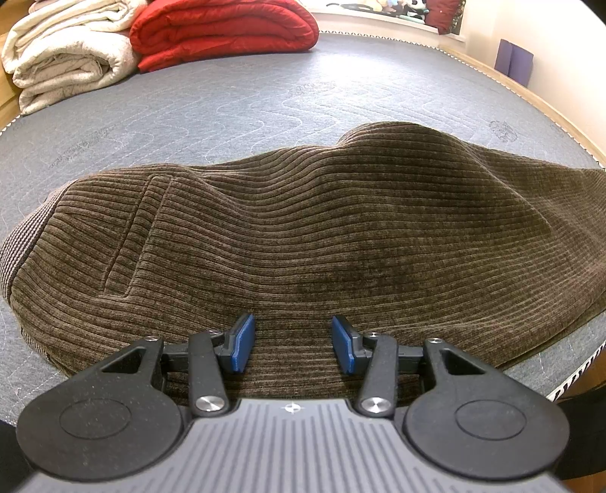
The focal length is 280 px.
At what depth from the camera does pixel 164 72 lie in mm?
625

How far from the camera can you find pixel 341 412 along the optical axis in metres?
0.06

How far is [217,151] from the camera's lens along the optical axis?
0.985 ft

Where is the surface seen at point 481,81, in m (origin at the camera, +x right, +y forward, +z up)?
(0.693, 0.724, 0.637)

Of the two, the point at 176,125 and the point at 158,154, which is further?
the point at 176,125

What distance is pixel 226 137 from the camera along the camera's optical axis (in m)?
0.32

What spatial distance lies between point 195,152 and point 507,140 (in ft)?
1.76

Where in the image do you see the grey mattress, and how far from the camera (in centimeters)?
[264, 102], 40.6 centimeters

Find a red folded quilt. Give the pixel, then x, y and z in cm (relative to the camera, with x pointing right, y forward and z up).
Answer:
[224, 30], at (-20.6, 60.8, 64.9)

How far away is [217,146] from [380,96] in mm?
335

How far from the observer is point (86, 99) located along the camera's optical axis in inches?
21.91

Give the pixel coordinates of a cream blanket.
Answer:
[68, 52]

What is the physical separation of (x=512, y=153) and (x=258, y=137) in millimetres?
426

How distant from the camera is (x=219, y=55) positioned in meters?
0.69

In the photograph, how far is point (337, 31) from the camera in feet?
3.44

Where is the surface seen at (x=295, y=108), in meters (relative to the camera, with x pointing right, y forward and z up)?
(0.001, 0.388, 0.220)

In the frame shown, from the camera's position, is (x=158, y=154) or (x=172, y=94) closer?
(x=158, y=154)

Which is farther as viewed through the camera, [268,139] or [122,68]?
[122,68]

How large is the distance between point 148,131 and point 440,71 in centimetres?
90.1

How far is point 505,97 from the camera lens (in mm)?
640
